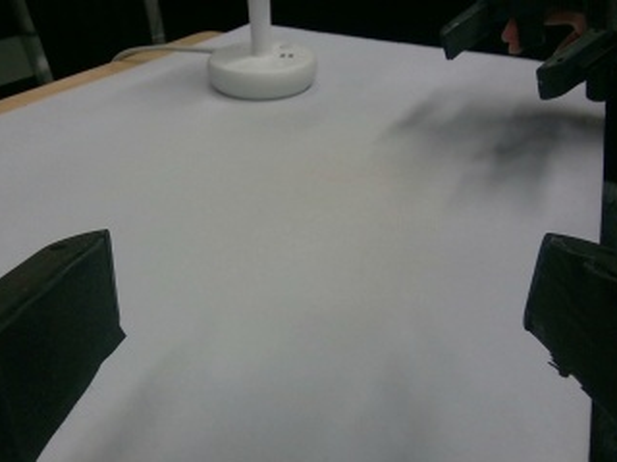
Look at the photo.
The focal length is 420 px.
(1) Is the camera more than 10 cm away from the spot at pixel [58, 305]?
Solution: nope
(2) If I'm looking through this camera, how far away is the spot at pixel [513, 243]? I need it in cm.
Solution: The depth is 25.4 cm.
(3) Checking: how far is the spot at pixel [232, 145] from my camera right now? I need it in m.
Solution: It's about 0.345 m away.
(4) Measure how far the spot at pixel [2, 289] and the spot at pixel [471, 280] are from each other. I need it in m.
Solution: They're about 0.214 m apart.
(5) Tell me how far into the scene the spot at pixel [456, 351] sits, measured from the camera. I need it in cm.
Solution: The camera is 19.2 cm from the spot at pixel [456, 351].
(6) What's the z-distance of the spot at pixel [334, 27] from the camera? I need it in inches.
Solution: The depth is 27.3 in.
